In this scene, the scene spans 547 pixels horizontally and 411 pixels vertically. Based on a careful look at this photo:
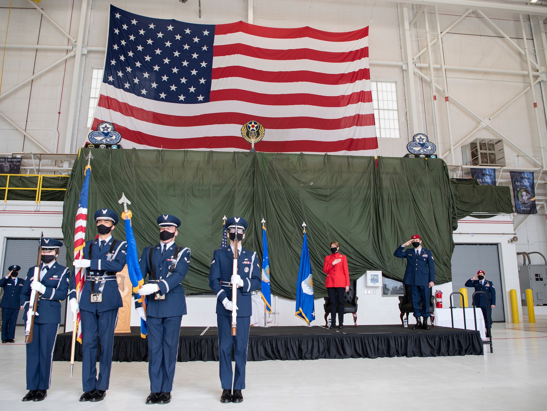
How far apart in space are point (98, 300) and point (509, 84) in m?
17.2

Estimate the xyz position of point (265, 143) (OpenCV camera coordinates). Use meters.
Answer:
(-0.24, -1.82, 11.85)

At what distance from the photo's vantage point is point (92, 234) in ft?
29.3

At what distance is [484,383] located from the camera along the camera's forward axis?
4.52m

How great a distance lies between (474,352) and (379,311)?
3.50 metres

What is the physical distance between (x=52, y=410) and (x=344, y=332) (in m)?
4.42

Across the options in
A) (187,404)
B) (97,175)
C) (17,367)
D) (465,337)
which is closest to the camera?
(187,404)

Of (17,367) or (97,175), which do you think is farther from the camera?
(97,175)

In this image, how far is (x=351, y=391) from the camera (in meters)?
4.24

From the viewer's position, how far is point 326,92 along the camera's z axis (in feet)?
40.4

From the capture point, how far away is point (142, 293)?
3597mm

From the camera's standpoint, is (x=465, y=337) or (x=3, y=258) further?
(x=3, y=258)

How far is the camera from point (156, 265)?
3.92 metres

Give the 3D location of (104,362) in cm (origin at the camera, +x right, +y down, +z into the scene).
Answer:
(-162, 150, 387)

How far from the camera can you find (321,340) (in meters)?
6.26

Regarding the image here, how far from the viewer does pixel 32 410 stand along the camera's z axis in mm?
3499

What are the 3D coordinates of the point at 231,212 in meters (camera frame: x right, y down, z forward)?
(-1.00, 0.16, 9.57)

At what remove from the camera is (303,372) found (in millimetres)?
5226

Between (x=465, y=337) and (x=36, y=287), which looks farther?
(x=465, y=337)

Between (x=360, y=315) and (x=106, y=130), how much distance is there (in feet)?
25.2

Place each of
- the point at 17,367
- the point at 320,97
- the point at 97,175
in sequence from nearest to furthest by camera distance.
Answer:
the point at 17,367, the point at 97,175, the point at 320,97

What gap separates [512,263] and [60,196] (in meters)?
13.0

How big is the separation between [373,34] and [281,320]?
11.5 metres
